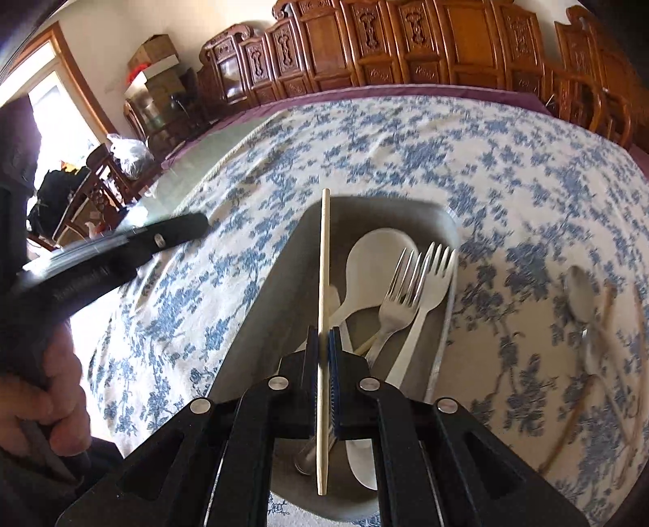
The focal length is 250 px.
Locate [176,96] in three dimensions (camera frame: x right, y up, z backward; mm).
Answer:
(-1005, 1212, -1165)

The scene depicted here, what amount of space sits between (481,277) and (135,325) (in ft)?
1.353

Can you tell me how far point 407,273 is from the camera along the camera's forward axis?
175 millimetres

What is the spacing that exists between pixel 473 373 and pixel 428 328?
0.049m

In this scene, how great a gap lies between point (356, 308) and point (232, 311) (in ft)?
0.421

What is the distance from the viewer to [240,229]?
1.029ft

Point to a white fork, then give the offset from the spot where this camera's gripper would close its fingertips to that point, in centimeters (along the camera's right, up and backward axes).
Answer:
[434,284], offset (7.9, 2.9, -4.0)

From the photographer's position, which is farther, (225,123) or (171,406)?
(225,123)

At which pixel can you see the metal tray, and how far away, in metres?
(259,323), 0.169 metres

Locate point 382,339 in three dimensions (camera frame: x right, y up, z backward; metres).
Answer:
(0.043, -0.048, -0.175)

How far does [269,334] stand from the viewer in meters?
0.180

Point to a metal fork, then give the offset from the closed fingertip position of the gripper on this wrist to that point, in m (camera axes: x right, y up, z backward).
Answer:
[399, 295], offset (0.055, 0.020, -0.047)

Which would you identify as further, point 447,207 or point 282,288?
point 447,207

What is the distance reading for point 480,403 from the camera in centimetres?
12.7

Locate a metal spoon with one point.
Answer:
(581,292)

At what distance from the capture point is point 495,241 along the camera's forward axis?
0.628 ft

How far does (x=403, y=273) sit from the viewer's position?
0.176 metres

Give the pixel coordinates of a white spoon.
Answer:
(375, 264)

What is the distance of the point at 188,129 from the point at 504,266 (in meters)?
1.890

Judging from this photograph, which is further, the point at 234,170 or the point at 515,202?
the point at 234,170

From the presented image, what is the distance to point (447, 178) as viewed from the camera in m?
0.253

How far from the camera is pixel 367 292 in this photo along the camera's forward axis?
0.186 meters
